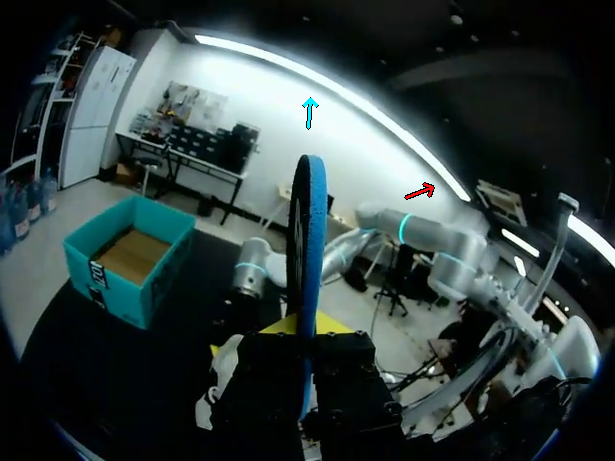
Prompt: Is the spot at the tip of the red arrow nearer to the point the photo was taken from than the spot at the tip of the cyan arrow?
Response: no

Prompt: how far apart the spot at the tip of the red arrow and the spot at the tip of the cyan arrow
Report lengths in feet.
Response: 9.4 ft

